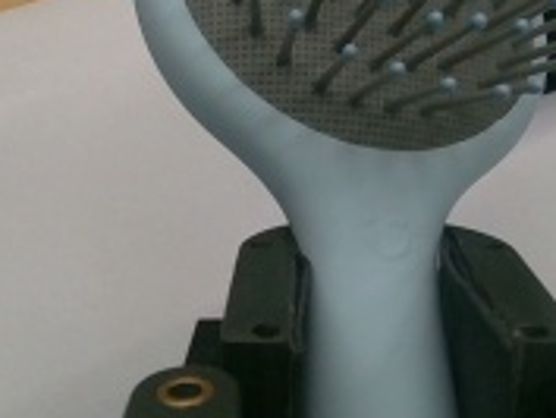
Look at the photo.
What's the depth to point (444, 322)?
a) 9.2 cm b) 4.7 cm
a)

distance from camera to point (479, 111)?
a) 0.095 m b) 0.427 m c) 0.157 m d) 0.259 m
a)

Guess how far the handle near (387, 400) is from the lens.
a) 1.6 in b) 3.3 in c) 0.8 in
b)

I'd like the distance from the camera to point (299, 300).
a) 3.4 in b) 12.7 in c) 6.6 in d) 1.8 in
a)

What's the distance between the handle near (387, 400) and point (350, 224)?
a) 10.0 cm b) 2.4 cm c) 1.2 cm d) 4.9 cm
b)

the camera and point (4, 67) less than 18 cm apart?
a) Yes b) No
b)

